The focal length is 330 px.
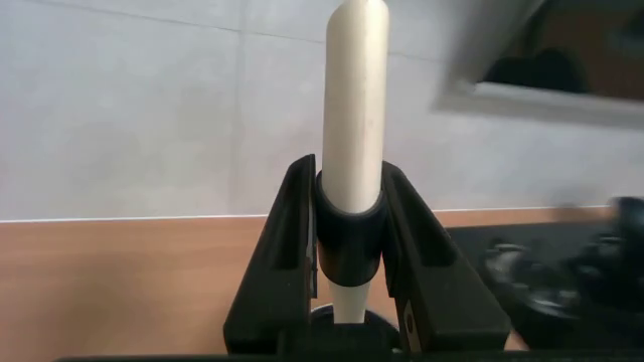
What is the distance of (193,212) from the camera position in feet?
2.411

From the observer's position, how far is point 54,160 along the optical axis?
1.933 feet

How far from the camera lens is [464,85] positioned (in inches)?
28.95

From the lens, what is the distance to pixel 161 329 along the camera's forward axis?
487mm

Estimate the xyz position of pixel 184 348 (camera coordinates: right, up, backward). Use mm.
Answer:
(-199, -235, -456)

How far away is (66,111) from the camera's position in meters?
0.546

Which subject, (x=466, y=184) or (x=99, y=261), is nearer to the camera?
(x=99, y=261)

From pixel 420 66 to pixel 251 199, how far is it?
473mm

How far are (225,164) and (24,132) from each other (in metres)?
0.344

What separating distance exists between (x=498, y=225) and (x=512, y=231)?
0.040 metres

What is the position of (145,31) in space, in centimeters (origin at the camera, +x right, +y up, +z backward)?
(-28.6, 24.3, -51.1)

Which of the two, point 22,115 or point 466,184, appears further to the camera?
point 466,184

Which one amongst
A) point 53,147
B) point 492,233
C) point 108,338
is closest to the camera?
point 108,338

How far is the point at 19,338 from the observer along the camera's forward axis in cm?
43.2

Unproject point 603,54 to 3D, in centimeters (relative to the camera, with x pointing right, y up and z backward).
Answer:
(60.7, 28.1, -69.8)

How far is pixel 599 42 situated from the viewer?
0.673 metres

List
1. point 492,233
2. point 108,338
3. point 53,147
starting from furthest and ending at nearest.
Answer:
point 492,233, point 53,147, point 108,338

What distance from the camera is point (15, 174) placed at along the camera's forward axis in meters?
0.585

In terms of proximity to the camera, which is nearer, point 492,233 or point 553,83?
point 553,83

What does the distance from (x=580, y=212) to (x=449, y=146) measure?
675 mm

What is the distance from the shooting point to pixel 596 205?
1232 mm

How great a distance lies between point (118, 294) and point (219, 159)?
30.4cm

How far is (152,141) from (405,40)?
528 millimetres
